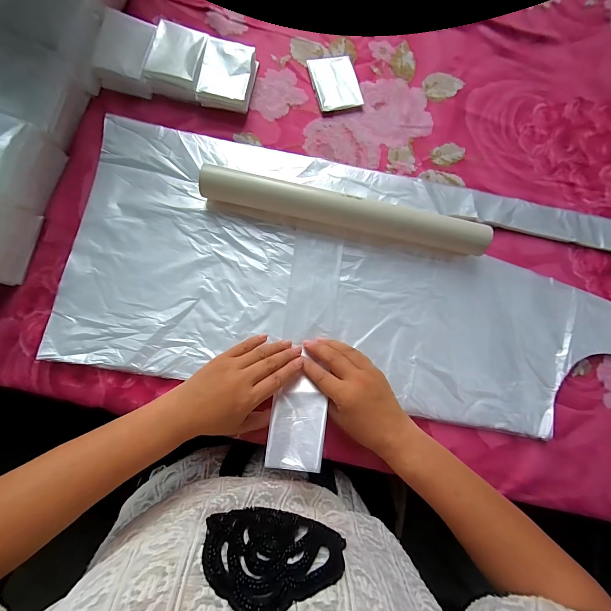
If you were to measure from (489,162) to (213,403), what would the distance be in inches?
18.95

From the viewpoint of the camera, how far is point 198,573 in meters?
0.184

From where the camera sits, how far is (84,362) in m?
0.329

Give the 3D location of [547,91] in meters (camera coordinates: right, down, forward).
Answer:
(0.364, -0.322, 0.436)

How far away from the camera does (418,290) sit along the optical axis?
0.379m

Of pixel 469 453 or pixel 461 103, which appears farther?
pixel 461 103

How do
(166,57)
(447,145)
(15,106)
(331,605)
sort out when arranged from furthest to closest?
(447,145) > (166,57) > (15,106) > (331,605)

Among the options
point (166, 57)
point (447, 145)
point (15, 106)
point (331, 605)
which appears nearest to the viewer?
point (331, 605)

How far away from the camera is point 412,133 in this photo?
418 mm

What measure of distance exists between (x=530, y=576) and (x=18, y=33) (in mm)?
742

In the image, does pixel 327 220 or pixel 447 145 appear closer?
pixel 327 220

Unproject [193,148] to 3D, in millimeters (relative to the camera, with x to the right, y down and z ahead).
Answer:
(-146, -206, 379)

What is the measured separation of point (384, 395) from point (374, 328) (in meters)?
0.090

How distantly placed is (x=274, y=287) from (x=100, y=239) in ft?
0.717

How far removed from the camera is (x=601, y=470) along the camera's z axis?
35.5 cm

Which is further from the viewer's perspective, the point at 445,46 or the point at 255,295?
the point at 445,46

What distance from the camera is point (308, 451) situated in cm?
30.1

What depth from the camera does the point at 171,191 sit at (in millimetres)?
368

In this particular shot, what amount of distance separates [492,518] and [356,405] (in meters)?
0.152

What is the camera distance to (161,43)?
1.217ft

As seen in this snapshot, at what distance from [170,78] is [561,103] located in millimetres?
556

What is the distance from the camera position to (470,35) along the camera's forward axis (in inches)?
17.42

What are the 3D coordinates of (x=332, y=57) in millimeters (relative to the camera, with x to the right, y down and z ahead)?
(39, -359, 421)
